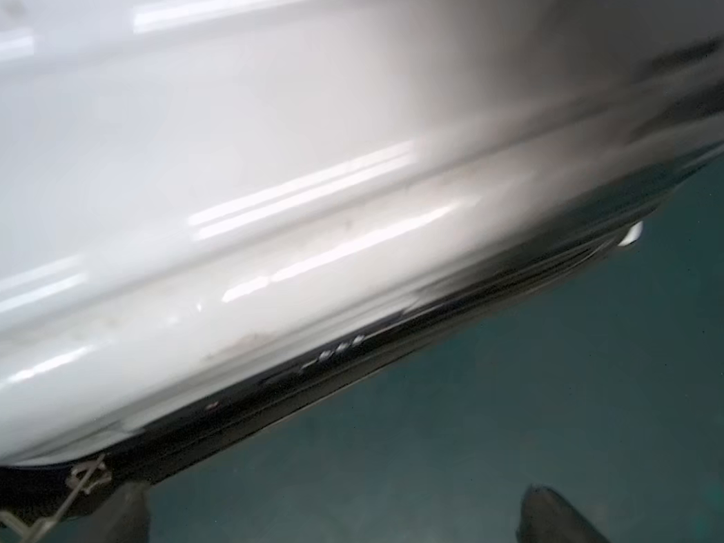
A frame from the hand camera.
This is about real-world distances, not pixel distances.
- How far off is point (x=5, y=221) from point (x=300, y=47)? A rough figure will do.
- The distance from point (x=300, y=47) to point (x=5, y=221) is 7 centimetres.
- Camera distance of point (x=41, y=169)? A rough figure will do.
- The camera is separated from point (x=41, y=169) by 8 centimetres.
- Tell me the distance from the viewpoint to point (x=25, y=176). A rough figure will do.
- The camera sees point (x=25, y=176) at a depth of 8 centimetres.
